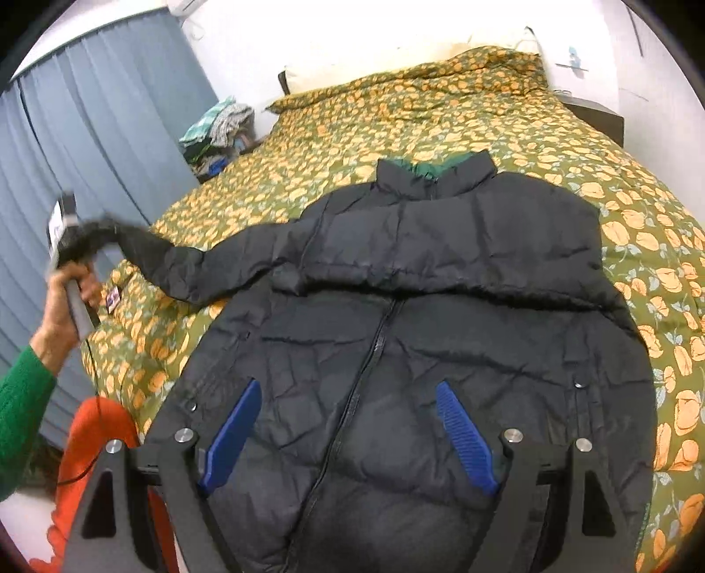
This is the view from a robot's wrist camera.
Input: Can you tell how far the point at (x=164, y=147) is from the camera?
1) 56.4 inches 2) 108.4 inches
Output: 1
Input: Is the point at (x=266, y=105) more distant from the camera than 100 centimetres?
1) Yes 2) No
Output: 1
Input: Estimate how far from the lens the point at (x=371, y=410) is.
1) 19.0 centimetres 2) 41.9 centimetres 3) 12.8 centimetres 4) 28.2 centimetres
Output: 1
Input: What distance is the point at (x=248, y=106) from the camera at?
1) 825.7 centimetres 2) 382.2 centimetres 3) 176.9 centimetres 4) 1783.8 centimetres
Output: 3
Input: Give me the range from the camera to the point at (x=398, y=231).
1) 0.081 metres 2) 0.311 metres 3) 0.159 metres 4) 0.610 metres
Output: 2
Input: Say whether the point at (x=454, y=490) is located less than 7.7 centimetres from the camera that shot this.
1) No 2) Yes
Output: 1
